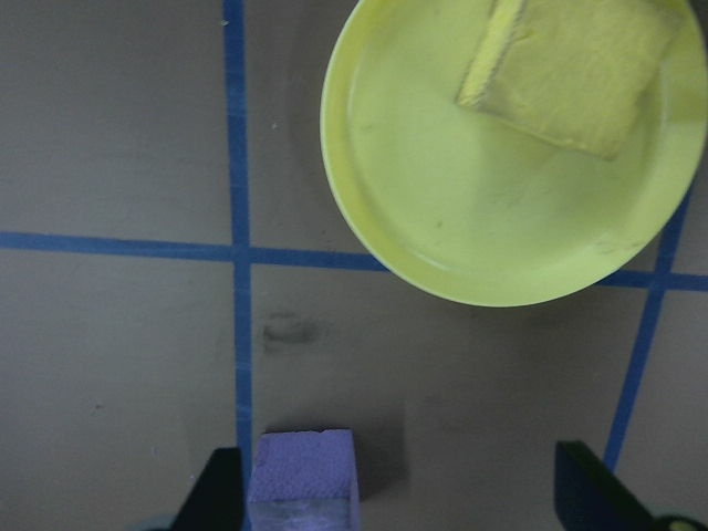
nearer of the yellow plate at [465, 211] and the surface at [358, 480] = The yellow plate at [465, 211].
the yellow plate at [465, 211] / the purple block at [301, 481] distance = 17.3 cm.
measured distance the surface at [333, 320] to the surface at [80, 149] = 16.4 cm.
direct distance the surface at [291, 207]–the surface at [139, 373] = 14.2 cm.
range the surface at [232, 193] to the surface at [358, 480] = 20.4 cm.
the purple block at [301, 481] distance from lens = 28.2 cm.
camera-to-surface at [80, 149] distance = 26.7 cm.
